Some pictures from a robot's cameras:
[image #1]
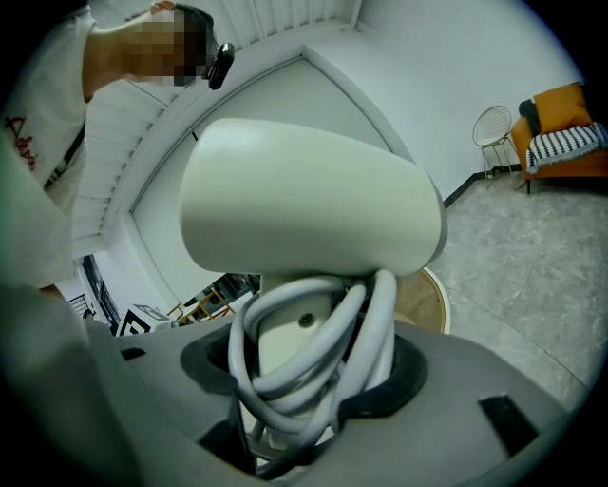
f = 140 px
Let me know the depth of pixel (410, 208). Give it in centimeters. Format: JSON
{"answer_cm": 7.1}
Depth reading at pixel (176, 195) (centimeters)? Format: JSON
{"answer_cm": 146.9}
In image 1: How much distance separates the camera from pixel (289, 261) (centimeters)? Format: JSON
{"answer_cm": 7.8}
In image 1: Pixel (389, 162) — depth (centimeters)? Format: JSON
{"answer_cm": 7.1}
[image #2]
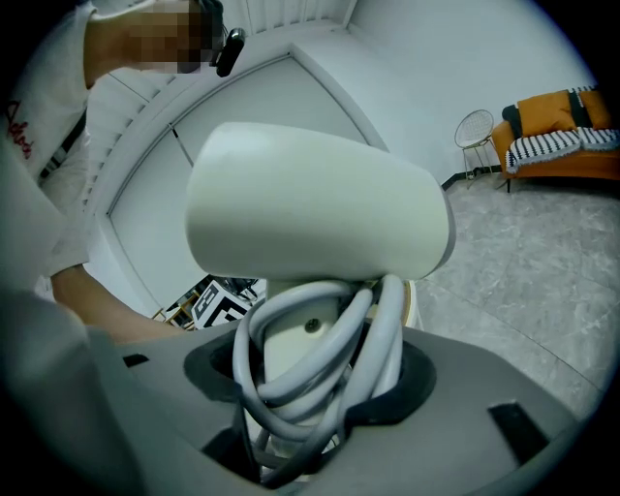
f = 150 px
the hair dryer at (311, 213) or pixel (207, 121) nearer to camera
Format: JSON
{"answer": "hair dryer at (311, 213)"}
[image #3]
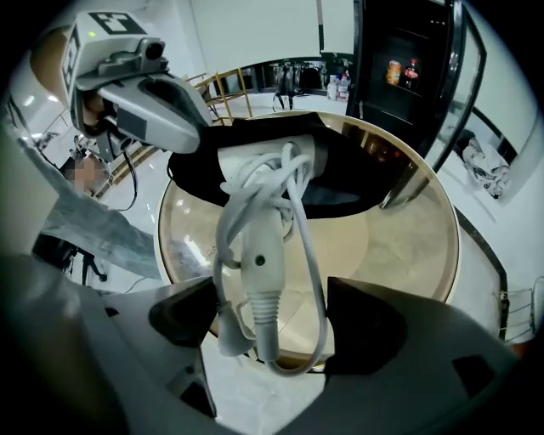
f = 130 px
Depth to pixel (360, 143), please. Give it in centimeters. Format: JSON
{"answer_cm": 35.5}
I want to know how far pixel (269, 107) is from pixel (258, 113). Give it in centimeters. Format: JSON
{"answer_cm": 17.4}
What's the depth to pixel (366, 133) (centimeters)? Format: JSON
{"answer_cm": 31.8}
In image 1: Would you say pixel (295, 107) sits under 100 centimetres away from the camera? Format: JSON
{"answer": false}
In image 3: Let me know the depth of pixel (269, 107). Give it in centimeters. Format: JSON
{"answer_cm": 108.6}
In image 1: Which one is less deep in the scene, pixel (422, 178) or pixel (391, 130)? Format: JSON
{"answer": "pixel (422, 178)"}
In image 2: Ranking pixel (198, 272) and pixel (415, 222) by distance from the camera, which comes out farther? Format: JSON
{"answer": "pixel (198, 272)"}
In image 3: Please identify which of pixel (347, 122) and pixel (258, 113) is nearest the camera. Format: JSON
{"answer": "pixel (347, 122)"}
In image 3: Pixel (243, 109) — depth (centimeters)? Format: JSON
{"answer_cm": 126.6}
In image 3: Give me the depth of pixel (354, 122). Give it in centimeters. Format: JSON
{"answer_cm": 32.5}
